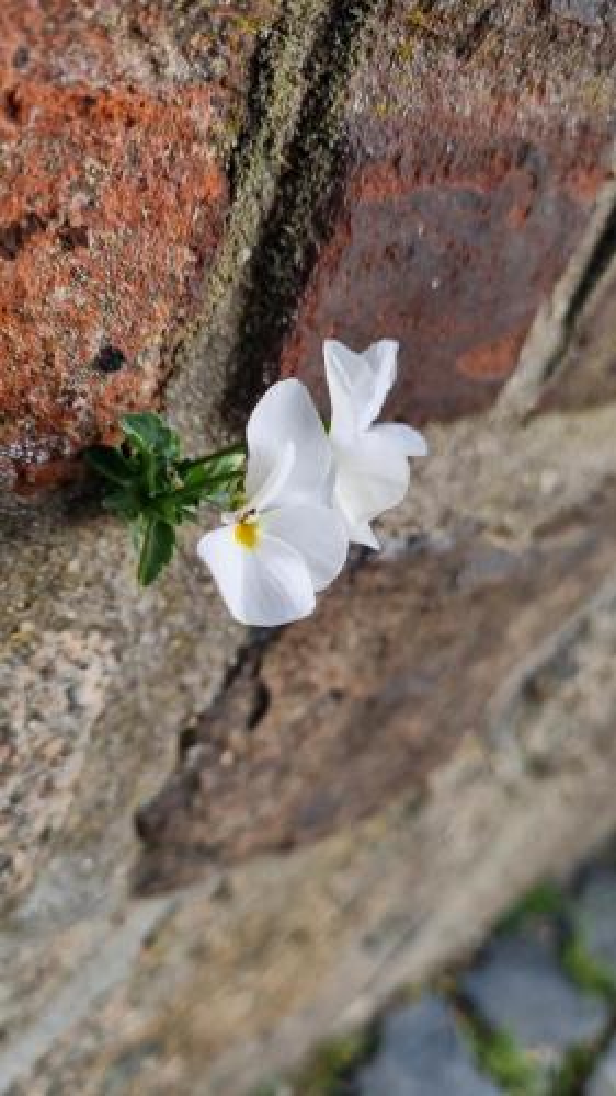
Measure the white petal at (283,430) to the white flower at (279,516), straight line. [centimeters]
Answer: 1.4
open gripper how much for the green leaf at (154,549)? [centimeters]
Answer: 0.6
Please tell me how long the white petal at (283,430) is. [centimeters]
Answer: 2.0
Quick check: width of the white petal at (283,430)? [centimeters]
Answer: 1.3
